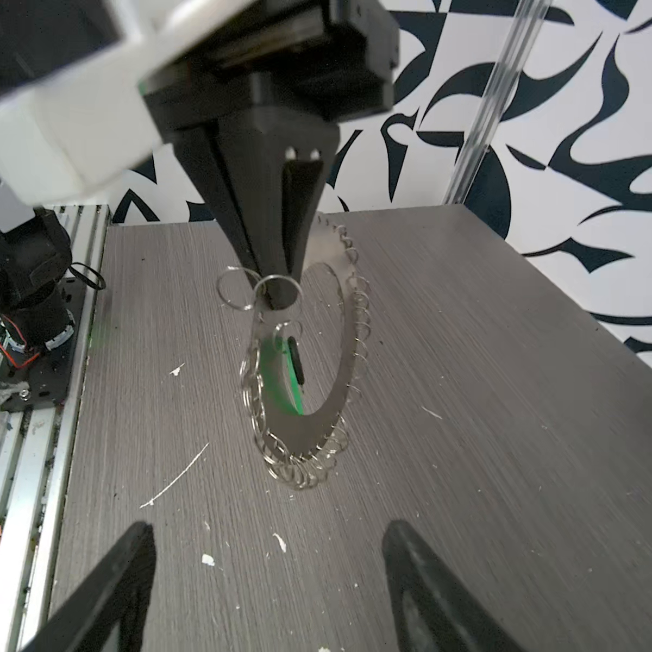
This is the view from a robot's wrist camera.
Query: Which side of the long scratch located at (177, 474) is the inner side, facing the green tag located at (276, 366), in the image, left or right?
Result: right
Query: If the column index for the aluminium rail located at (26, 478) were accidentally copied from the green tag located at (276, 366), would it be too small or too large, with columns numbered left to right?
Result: too large
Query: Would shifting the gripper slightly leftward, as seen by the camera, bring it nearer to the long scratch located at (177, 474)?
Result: yes
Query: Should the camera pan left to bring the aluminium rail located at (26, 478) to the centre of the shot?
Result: yes
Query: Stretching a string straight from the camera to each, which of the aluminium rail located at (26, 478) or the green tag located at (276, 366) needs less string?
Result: the green tag
